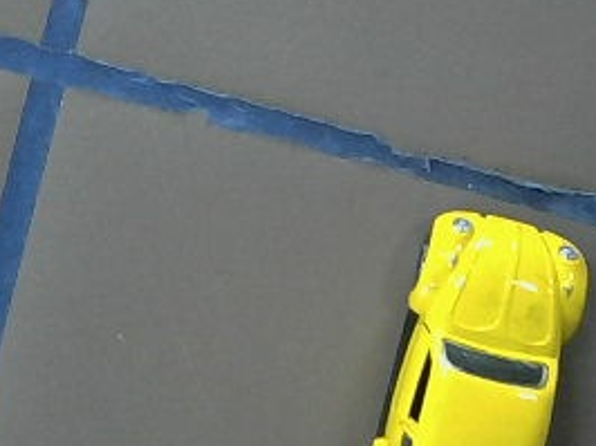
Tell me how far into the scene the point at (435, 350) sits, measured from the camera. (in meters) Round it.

0.28

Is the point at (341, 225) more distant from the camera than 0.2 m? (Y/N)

Y.

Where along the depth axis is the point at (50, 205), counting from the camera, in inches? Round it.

12

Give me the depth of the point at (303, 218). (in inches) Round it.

12

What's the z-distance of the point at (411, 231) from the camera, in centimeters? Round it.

31

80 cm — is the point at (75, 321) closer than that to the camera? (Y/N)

Y.

